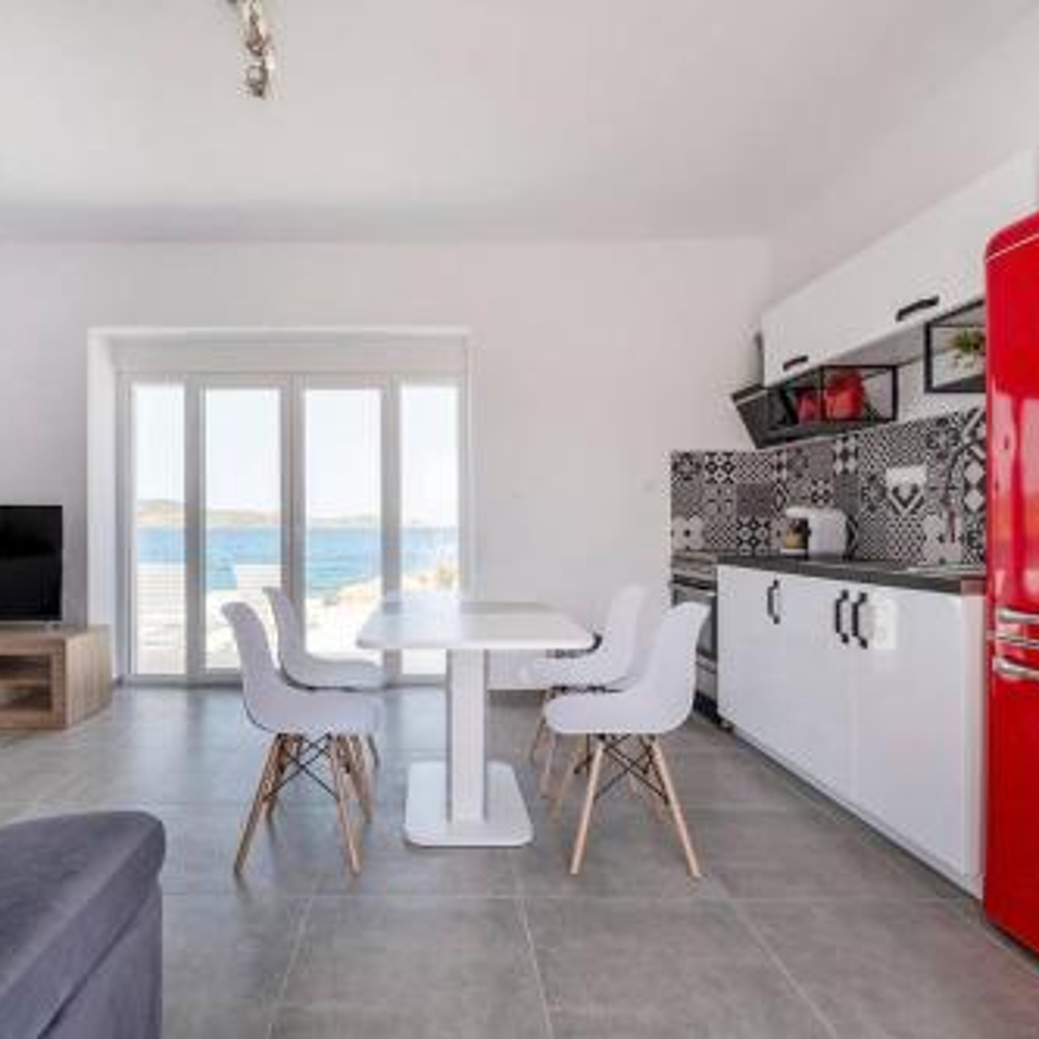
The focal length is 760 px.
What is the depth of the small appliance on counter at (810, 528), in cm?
390.4
